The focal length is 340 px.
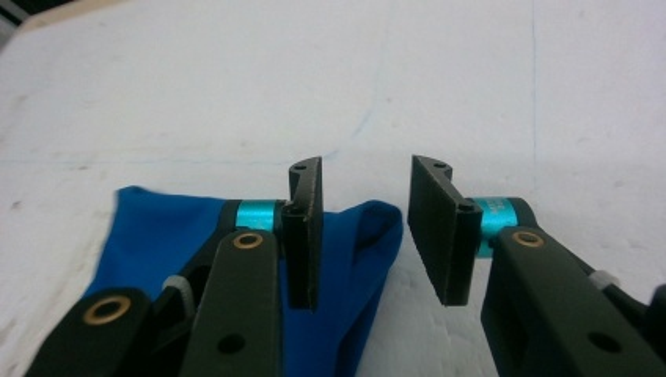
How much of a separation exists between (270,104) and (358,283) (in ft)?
0.412

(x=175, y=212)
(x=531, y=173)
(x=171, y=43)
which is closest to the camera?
(x=531, y=173)

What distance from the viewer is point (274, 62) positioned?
0.223 m

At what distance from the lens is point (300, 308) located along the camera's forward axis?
0.291 ft

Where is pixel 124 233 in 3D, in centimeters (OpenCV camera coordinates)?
(-12.3, 2.6, 20.1)

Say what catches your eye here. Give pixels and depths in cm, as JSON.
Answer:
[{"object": "blue cloth", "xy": [168, 228], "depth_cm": 19.0}]

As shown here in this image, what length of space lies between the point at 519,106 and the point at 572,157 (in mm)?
31

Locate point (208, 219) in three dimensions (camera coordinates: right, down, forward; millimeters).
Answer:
(-66, 16, 182)

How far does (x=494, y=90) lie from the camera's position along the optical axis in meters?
0.152

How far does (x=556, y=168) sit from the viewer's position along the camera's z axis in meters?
0.127

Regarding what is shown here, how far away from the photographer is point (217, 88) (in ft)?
0.770

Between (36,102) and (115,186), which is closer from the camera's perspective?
(115,186)

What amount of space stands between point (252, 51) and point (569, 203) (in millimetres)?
209

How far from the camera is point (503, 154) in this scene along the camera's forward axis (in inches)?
5.41

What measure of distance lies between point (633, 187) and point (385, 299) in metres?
0.094

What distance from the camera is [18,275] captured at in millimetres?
232

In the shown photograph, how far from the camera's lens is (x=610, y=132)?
0.411 ft

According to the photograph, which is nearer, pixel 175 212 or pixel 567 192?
pixel 567 192
